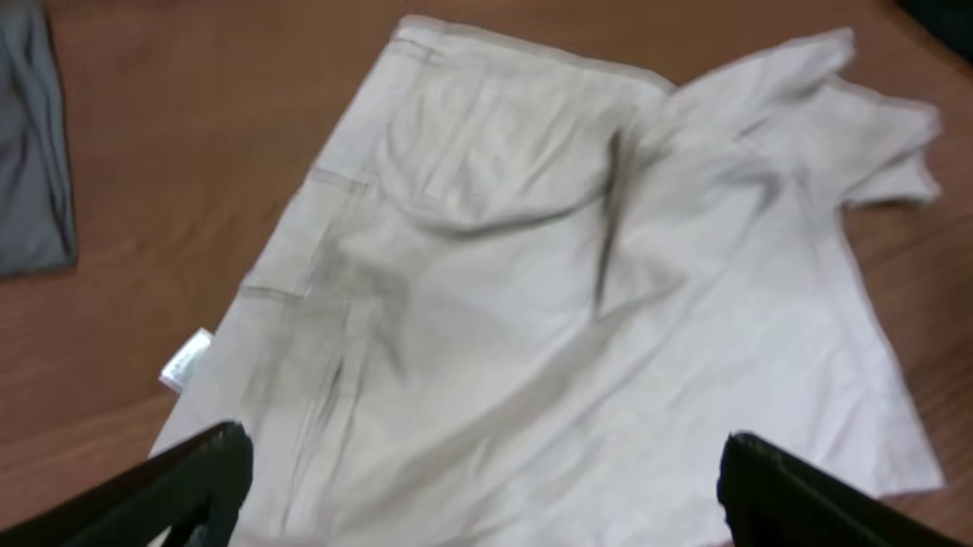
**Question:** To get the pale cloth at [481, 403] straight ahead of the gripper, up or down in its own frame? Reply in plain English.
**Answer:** Go down.

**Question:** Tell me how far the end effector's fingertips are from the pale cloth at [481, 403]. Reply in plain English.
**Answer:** My estimate: 23.8 centimetres.

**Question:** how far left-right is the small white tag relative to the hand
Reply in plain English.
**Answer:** I'd say 20.2 centimetres left.

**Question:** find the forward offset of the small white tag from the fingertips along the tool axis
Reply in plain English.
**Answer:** About 19.0 centimetres.

